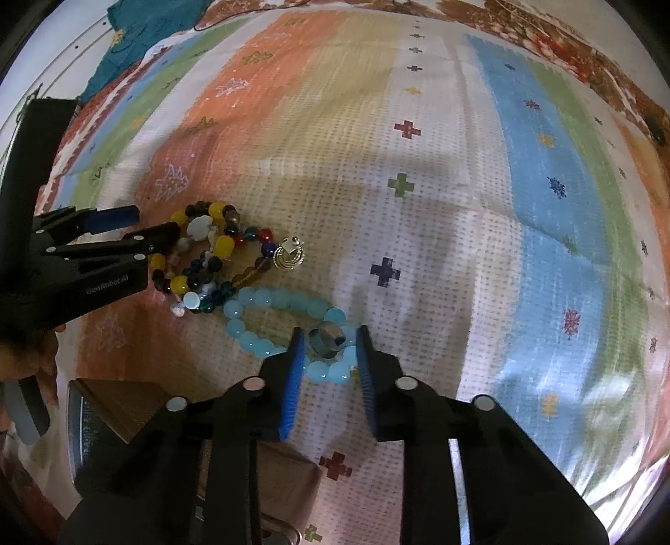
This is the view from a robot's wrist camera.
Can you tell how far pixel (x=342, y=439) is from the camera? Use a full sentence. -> The range from the camera to pixel (x=342, y=439) is 12.0 centimetres.
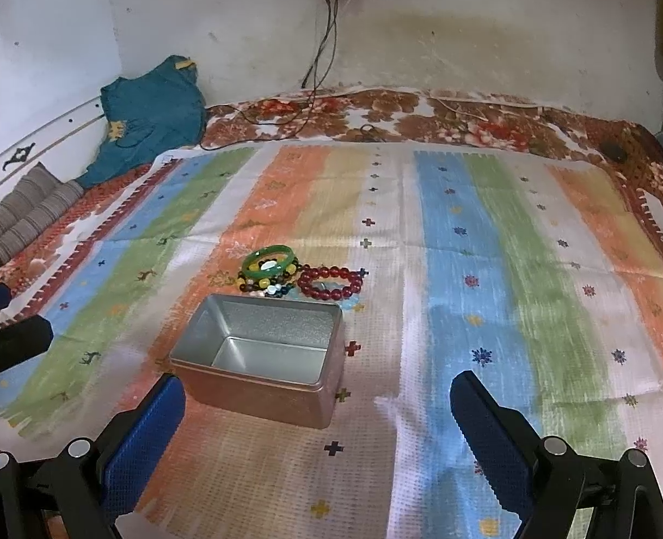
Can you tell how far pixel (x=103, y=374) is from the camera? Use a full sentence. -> The range from the camera to pixel (x=103, y=374) is 31.6 centimetres.
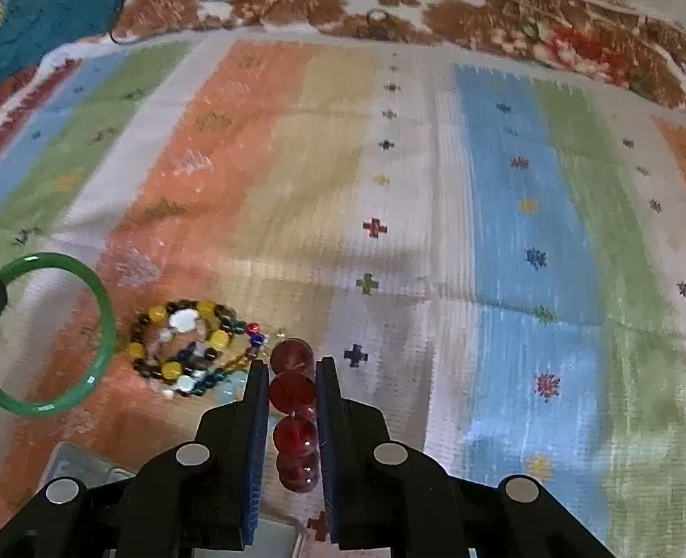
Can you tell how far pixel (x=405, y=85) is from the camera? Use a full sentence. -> The range from the camera to pixel (x=405, y=85) is 48.6 centimetres.
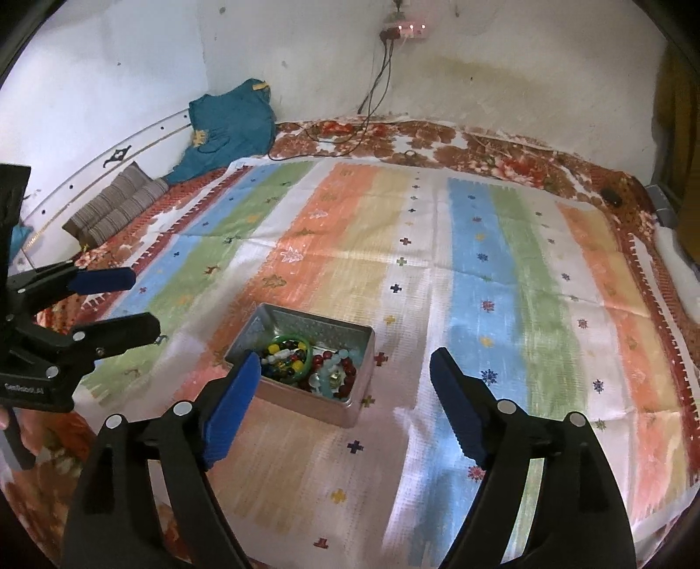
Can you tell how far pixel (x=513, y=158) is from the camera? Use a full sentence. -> The range from the camera to pixel (x=513, y=158) is 69.9 centimetres.
